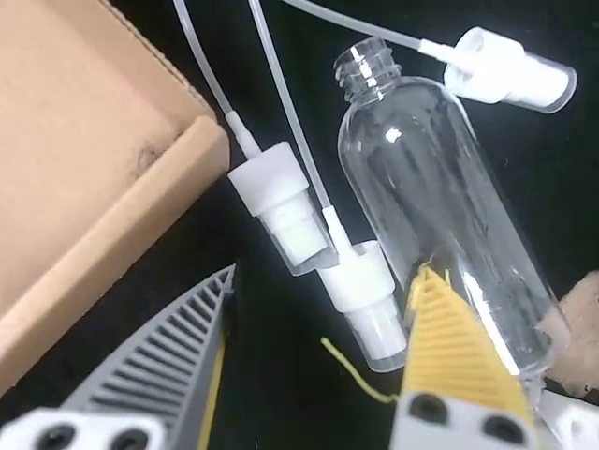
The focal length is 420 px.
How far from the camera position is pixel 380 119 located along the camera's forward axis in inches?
5.79

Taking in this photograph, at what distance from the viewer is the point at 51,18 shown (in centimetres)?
16.5

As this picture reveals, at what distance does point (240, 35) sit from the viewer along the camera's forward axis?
17.4 centimetres

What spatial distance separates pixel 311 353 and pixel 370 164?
75mm

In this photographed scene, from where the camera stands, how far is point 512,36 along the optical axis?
187 millimetres

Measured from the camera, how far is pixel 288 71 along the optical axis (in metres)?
0.174

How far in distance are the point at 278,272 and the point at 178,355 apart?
74 millimetres

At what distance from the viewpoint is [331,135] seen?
6.84 inches

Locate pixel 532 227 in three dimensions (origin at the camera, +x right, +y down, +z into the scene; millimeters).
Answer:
(101, 3, 178)

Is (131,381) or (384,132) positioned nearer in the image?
(131,381)

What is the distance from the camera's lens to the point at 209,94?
0.557 feet

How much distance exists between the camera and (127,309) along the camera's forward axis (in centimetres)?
16.0

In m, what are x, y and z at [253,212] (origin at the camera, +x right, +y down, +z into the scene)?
(-0.013, -0.003, 0.155)

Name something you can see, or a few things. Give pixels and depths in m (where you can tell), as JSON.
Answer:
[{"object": "cardboard box", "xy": [85, 169], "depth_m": 0.161}, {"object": "uncapped clear bottle", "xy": [449, 207]}]

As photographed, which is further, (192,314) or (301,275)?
(301,275)

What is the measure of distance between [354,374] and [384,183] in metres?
0.074

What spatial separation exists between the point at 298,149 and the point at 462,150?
0.201 feet
